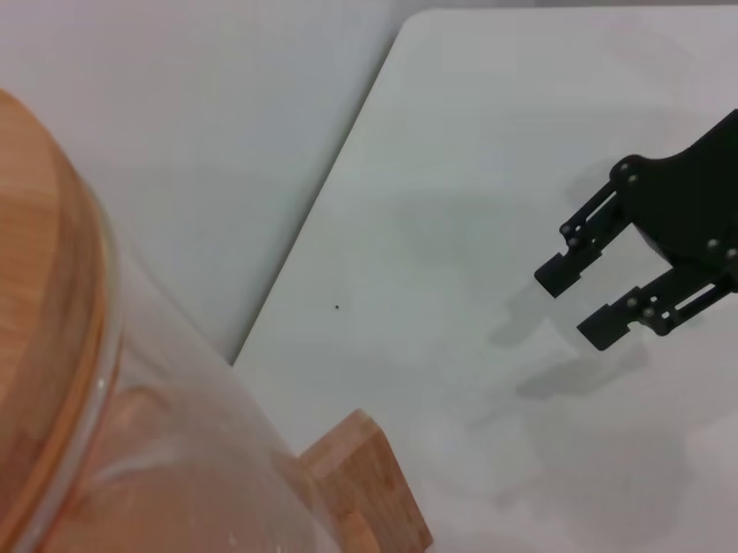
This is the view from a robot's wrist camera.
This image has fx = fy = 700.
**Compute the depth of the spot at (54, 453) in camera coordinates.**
about 10.6 cm

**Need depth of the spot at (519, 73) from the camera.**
about 59.0 cm

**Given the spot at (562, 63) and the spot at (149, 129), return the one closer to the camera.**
the spot at (149, 129)

